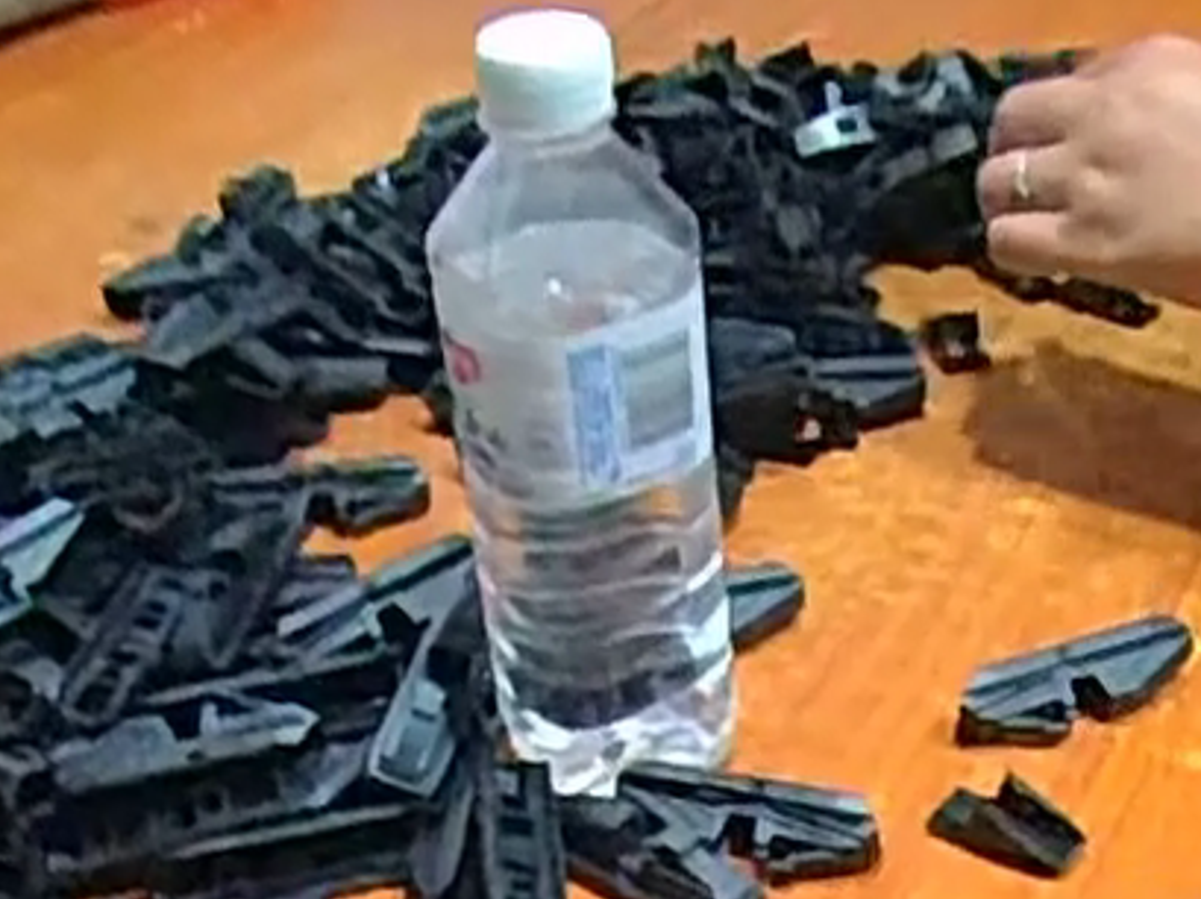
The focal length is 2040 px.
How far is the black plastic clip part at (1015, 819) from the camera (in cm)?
54.5
